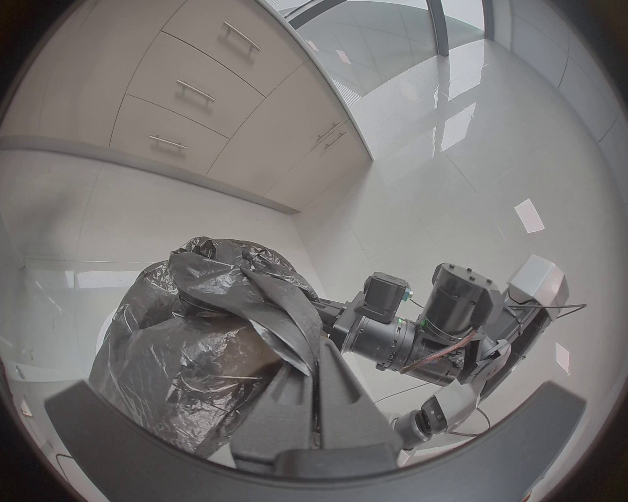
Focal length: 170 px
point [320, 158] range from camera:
893 millimeters
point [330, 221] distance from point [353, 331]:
1107 millimeters
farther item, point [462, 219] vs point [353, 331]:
Point [462, 219]
